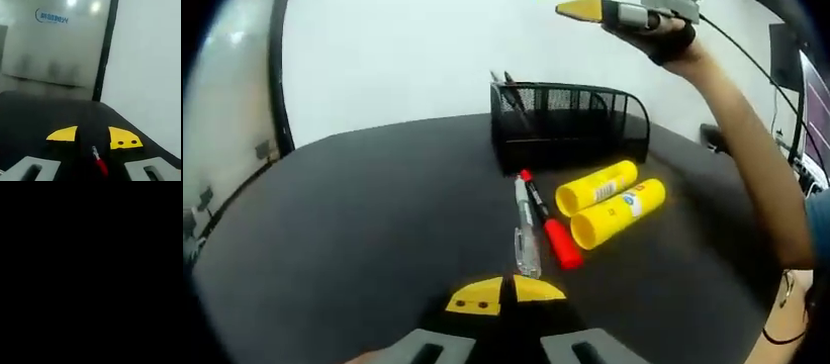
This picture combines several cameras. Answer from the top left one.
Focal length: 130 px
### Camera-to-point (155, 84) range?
0.498 m

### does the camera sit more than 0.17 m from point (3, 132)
yes

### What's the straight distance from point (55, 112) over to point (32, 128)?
0.193 m

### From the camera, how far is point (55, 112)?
0.608 m

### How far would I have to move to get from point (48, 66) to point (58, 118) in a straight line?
0.444 m

